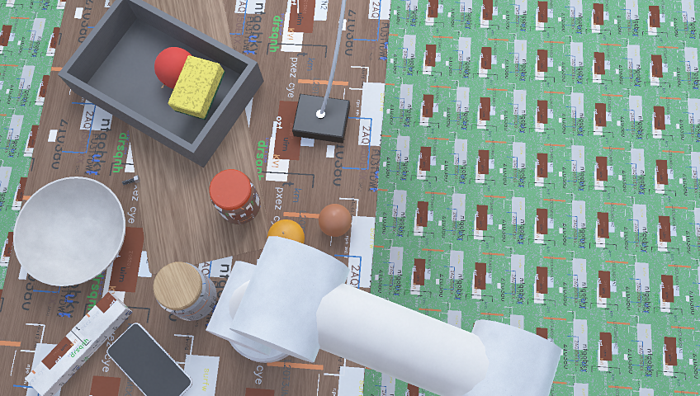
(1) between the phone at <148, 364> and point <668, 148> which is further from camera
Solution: Point <668, 148>.
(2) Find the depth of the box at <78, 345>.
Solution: Depth: 4.1 ft.
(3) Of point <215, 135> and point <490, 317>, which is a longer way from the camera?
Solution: Point <490, 317> sits farther back.
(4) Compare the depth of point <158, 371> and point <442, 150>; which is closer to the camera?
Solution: The closer one is point <158, 371>.
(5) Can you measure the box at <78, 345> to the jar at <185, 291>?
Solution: The distance is about 0.7 ft.
